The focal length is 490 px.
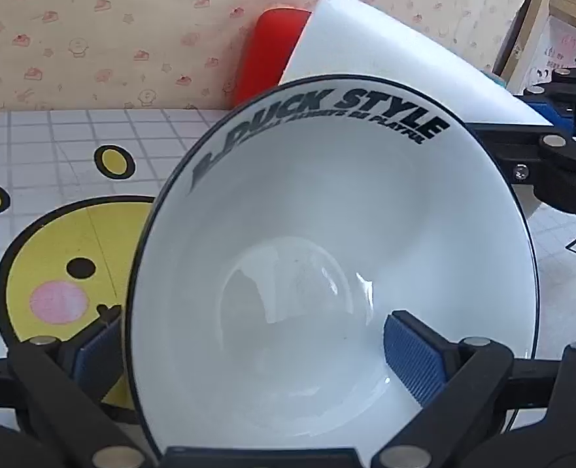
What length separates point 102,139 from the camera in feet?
0.838

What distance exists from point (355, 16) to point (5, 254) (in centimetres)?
15.6

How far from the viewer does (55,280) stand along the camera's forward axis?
169mm

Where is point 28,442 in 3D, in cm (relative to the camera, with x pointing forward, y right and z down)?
(5.8, -3.6, 3.1)

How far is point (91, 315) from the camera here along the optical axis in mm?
163

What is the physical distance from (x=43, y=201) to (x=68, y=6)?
0.119 m

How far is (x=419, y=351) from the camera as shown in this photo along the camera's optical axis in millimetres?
122

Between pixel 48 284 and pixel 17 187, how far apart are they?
66 mm

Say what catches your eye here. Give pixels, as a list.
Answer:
- bowl (333, 271)

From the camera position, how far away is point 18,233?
0.594 ft

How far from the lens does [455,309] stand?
0.148 metres

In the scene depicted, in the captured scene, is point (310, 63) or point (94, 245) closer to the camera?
point (310, 63)

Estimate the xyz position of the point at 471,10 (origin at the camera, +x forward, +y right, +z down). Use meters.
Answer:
(0.367, 0.161, -0.190)

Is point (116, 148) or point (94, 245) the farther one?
point (116, 148)

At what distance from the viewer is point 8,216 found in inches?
7.31

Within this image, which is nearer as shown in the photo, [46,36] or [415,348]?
[415,348]

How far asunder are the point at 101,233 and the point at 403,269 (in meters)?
0.125

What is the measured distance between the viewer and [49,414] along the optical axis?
0.067 metres
